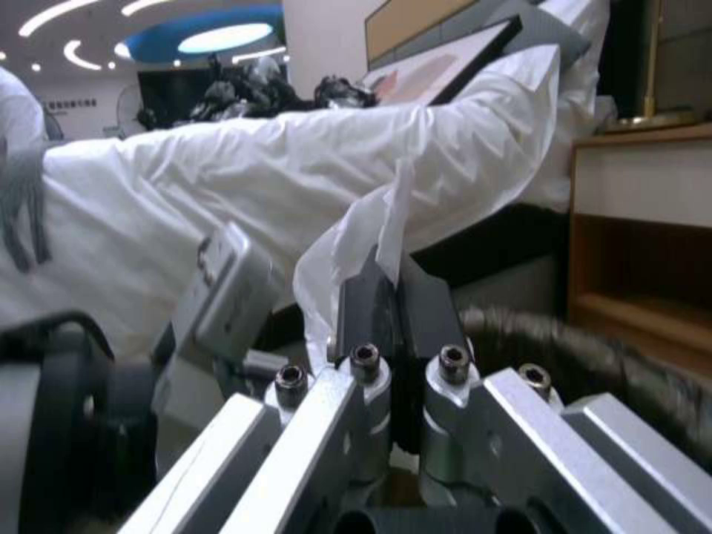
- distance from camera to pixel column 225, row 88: 1239 mm
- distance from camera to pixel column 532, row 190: 1027 mm
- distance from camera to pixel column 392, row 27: 2308 mm
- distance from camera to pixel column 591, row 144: 1018 mm
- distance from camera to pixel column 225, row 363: 180 mm
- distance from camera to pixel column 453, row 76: 978 mm
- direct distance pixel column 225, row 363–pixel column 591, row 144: 1156 mm
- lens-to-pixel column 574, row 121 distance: 1060 mm
